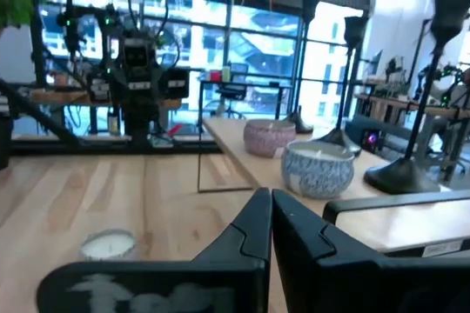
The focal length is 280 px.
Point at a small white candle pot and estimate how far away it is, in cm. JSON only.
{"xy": [109, 246], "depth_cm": 32.8}
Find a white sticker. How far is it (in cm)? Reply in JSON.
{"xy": [438, 249], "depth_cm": 19.4}
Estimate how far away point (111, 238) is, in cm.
34.2
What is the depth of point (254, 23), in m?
4.297
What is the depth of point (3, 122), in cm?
54.0
